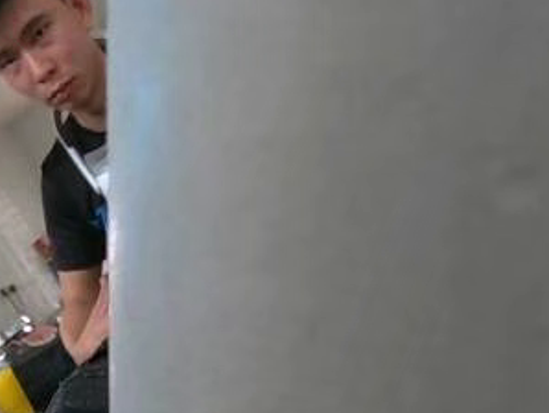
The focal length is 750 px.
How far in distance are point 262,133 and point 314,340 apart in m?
0.01

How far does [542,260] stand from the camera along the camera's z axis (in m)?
0.05

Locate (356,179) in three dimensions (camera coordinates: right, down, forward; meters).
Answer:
(0.005, -0.002, 0.049)

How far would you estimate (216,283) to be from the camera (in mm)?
53

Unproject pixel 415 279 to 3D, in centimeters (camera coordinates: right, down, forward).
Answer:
(0.9, 0.5, 5.0)

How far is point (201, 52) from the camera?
50 millimetres

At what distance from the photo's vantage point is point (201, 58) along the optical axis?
0.166ft

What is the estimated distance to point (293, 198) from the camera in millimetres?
50

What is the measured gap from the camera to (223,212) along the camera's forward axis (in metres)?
0.05

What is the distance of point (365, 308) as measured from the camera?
0.05 metres

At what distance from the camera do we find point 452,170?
0.05m

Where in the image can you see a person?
[63, 109]
